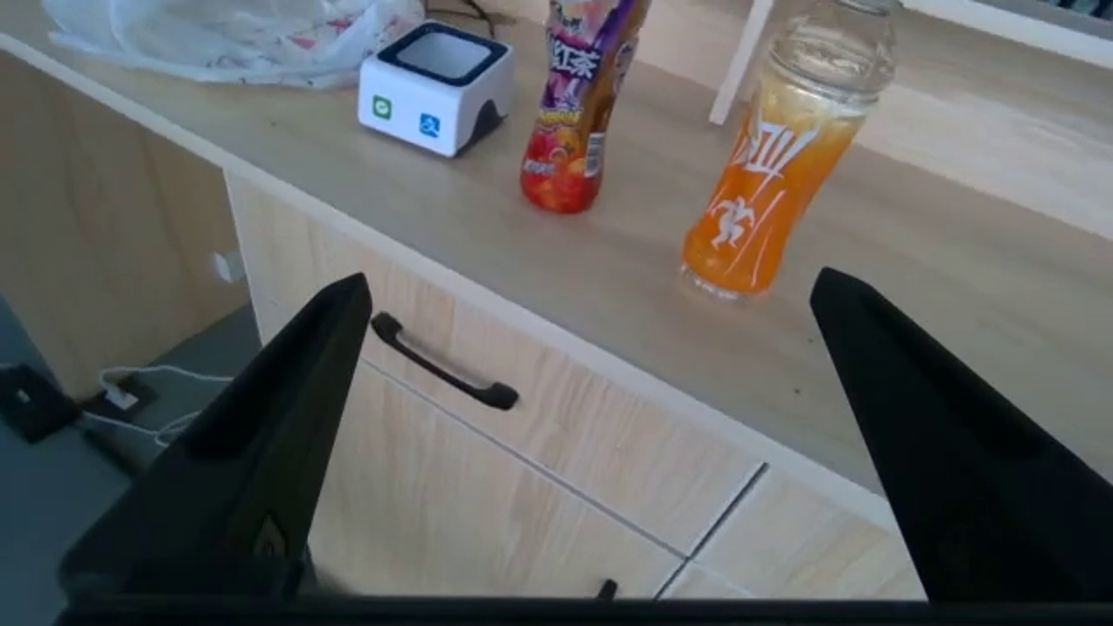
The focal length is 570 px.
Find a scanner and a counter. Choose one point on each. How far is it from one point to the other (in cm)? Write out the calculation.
Scanner: pixel (435, 87), depth ≈ 45.5 cm
Counter: pixel (992, 207), depth ≈ 60.8 cm
Offset across the image ≈ 56.7 cm
Depth offset = 60.8 − 45.5 = 15.3 cm
Straight-line distance = √(offset across the image² + depth offset²) = √(56.7² + 15.3²) = 58.7 cm
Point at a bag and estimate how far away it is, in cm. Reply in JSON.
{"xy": [192, 35], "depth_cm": 56.3}
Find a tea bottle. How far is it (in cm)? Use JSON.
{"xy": [571, 105], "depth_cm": 39.0}
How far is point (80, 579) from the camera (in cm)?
5.8
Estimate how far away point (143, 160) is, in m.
1.148
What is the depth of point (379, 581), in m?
0.944
